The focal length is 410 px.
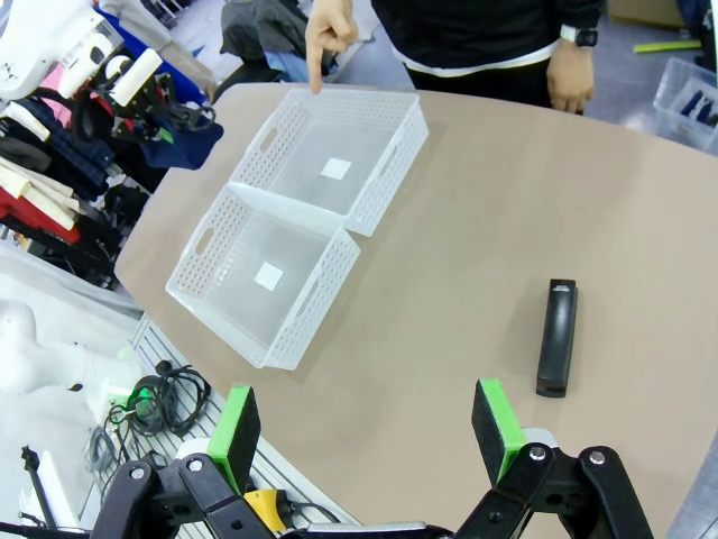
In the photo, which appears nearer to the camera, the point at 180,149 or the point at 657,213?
the point at 657,213

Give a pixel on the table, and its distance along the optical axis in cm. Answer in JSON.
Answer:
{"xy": [471, 202], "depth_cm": 51.0}

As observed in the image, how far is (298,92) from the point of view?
68.5 cm

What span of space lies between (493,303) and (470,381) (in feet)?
0.30

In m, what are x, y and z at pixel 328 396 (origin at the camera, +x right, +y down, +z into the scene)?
(-0.040, 0.152, 0.504)

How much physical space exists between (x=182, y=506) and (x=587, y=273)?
44.2 centimetres

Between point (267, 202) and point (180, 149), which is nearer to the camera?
point (180, 149)

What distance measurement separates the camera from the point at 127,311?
215.9cm

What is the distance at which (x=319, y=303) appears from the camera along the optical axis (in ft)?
1.74

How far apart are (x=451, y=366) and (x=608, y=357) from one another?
0.18 m

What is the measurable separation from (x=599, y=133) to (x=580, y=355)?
0.30 metres

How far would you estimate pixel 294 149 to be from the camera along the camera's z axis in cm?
72.7

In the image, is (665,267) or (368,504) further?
(368,504)

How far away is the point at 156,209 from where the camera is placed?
0.93m

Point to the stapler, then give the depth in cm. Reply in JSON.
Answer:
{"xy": [557, 338], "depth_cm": 36.2}

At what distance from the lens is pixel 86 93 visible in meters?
0.42

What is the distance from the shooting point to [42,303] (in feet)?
4.94

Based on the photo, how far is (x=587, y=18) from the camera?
0.45 meters

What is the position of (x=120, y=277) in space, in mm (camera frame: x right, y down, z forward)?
(-592, 0, 891)
